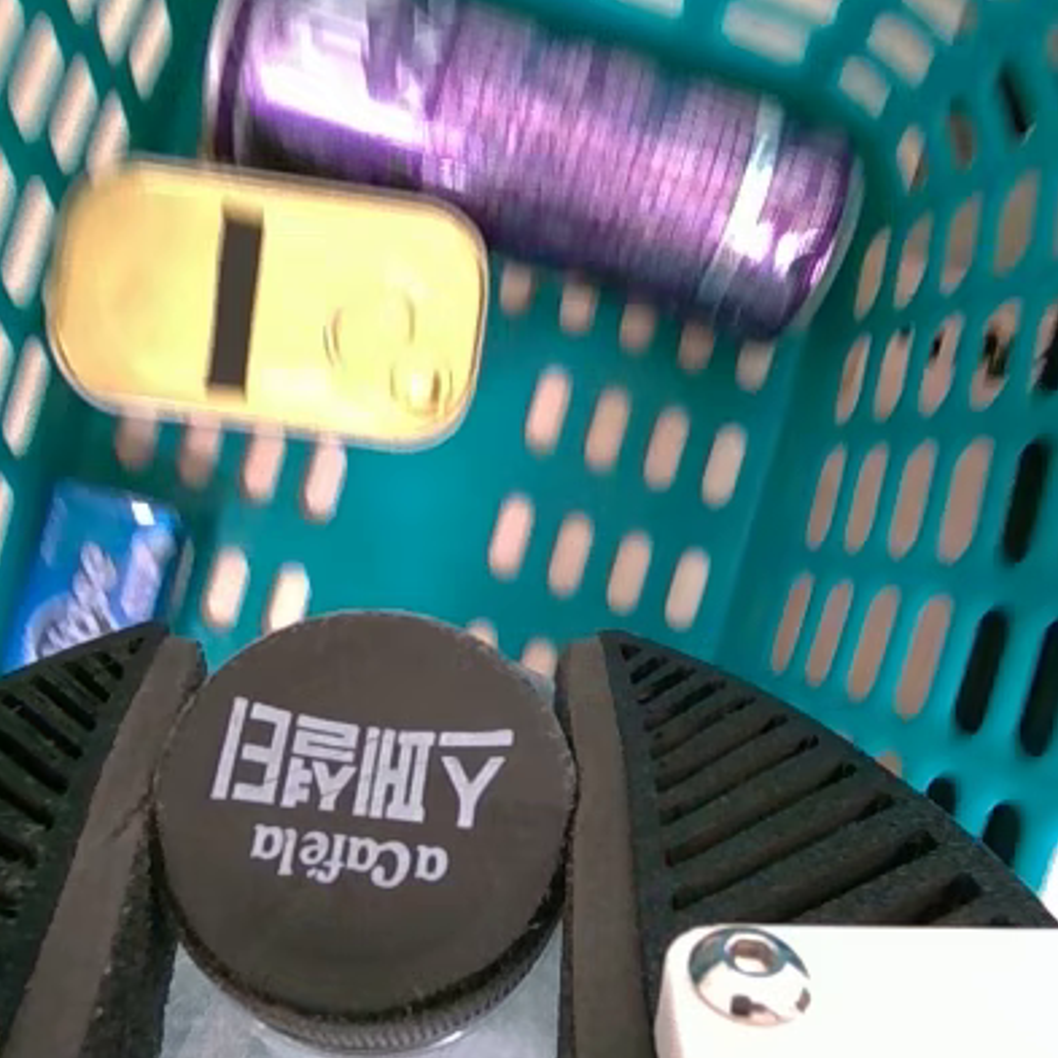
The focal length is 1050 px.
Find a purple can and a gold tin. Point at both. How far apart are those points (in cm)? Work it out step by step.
Purple can: pixel (679, 192), depth ~ 24.5 cm
Gold tin: pixel (219, 294), depth ~ 24.6 cm
Offset across the image ~ 11.0 cm
Depth offset = 24.6 - 24.5 = 0.1 cm
Total distance = sqrt(offset across the image**2 + depth offset**2) = sqrt(11.0**2 + 0.1**2) = 11.0 cm
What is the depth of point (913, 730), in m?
0.21
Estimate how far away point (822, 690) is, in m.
0.25
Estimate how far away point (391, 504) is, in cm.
29.9
